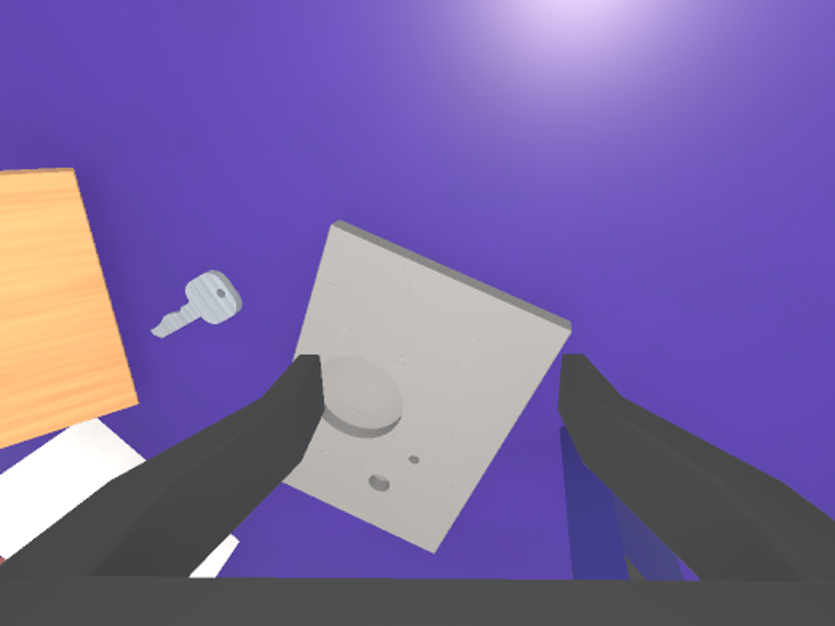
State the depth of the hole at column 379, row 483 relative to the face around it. About 6 mm
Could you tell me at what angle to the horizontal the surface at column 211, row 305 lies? About 0°
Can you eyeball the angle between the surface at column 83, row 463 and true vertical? About 0°
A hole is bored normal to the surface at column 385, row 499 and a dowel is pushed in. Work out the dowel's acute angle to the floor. About 89°
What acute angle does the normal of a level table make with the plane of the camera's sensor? About 61°
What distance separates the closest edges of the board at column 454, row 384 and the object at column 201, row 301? About 30 mm
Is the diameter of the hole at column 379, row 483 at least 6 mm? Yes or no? Yes
